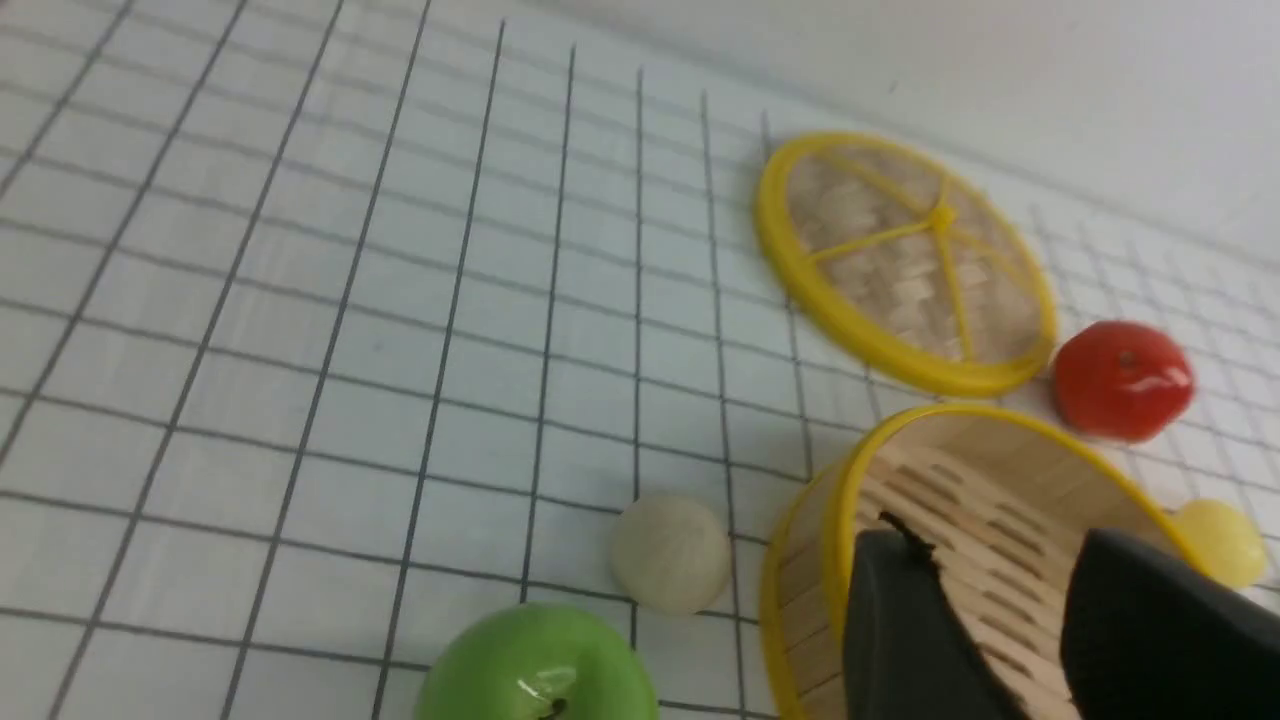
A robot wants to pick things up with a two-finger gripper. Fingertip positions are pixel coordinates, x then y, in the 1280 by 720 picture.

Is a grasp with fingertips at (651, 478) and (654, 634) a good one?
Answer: Yes

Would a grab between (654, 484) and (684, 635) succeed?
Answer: Yes

